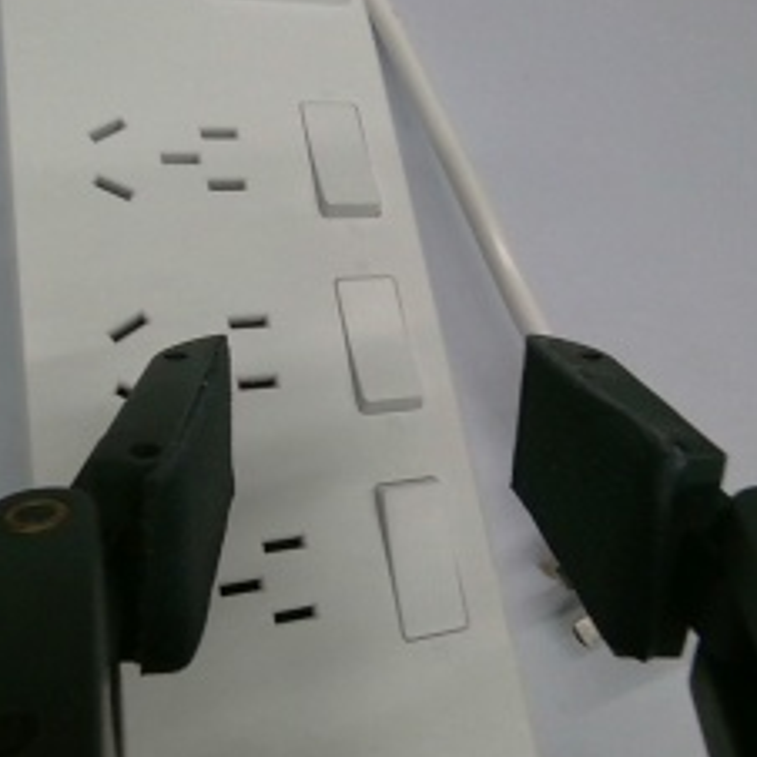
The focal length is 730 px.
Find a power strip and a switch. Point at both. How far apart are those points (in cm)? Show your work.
Power strip: at (212, 202), depth ≈ 15.1 cm
Switch: at (410, 500), depth ≈ 14.3 cm
Gap across the image ≈ 7.3 cm
Depth gap = 15.1 − 14.3 = 0.8 cm
Total distance = √(gap across the image² + depth gap²) = √(7.3² + 0.8²) = 7.3 cm
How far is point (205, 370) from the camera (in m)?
0.097
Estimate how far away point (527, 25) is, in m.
0.225
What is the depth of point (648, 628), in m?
0.082
